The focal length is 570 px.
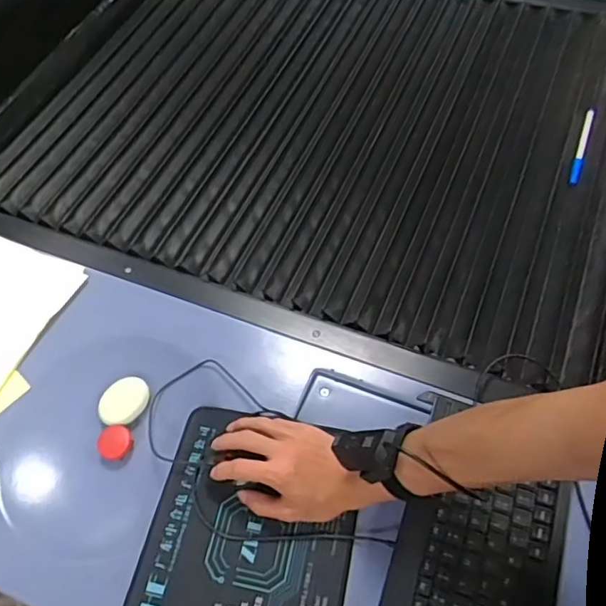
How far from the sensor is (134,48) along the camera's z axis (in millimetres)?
1035

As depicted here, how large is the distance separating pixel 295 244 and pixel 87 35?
26.43 inches

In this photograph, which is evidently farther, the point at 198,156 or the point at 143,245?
the point at 198,156

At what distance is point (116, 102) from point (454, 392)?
742 mm

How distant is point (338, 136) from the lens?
0.895 metres

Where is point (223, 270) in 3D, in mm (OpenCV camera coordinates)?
(-106, -43, 760)

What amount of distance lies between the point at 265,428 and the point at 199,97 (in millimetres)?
618

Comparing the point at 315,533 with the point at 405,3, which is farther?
the point at 405,3

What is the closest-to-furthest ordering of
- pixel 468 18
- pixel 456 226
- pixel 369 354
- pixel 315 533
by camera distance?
pixel 315 533 → pixel 369 354 → pixel 456 226 → pixel 468 18

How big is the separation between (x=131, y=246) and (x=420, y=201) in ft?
1.352

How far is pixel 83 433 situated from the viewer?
0.669 meters

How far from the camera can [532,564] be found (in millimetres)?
522

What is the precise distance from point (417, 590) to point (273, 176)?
22.97 inches

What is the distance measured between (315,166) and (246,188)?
11.3 centimetres

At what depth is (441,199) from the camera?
806 millimetres

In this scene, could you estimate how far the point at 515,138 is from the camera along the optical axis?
85.0 cm

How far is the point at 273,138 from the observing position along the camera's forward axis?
0.898 m

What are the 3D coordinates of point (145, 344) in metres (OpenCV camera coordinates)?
(-0.198, 0.052, 0.719)

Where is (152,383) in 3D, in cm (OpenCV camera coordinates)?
(-18.3, 9.8, 69.6)

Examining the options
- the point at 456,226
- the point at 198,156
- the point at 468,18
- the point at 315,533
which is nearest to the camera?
the point at 315,533

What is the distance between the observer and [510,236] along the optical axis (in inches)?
29.95

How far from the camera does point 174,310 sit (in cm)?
73.8

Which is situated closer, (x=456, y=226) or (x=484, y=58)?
(x=456, y=226)
